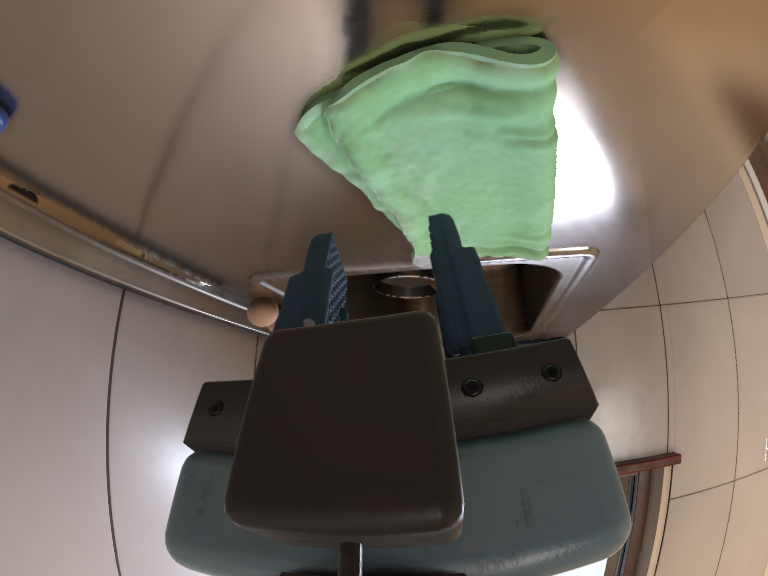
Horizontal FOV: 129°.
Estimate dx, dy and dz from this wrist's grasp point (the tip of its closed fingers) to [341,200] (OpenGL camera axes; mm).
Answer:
(-31, 44, -78)

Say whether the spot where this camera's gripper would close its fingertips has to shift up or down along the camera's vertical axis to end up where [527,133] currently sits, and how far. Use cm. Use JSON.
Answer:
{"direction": "up", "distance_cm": 5.3}

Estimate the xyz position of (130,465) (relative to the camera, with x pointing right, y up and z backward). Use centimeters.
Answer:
(-32.9, -23.1, -31.3)

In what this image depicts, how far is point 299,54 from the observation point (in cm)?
11.8

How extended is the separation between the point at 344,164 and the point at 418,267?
0.173 metres

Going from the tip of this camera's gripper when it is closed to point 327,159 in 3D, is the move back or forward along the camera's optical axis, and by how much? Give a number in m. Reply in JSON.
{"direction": "forward", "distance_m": 0.024}

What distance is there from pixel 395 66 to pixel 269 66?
2.25 inches

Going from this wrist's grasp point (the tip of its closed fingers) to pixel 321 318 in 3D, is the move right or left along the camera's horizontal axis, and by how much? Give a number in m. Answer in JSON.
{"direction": "left", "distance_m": 0.021}

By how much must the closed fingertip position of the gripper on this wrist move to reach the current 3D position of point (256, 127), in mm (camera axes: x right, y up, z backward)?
(-70, 69, -4)

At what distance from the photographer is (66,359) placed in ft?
0.845

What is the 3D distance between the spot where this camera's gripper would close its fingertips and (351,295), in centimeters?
51.1

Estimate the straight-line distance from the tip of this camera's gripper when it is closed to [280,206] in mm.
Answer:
125

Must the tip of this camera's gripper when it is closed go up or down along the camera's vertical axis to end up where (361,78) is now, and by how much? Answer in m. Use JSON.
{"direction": "up", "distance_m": 0.069}

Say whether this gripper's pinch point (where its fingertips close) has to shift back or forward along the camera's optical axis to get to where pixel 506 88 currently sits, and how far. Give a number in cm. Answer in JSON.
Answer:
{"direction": "back", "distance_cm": 4.2}

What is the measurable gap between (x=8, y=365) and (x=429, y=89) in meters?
0.435

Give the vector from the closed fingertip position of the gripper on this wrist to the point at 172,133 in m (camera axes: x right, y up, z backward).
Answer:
(-0.124, 0.072, 0.000)

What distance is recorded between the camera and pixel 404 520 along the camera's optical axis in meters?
0.032

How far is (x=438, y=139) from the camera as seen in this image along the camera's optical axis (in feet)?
0.517

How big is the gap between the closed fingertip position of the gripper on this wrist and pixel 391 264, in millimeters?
186

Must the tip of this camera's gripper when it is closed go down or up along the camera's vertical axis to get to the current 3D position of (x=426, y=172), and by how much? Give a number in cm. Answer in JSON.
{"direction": "up", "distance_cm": 4.7}
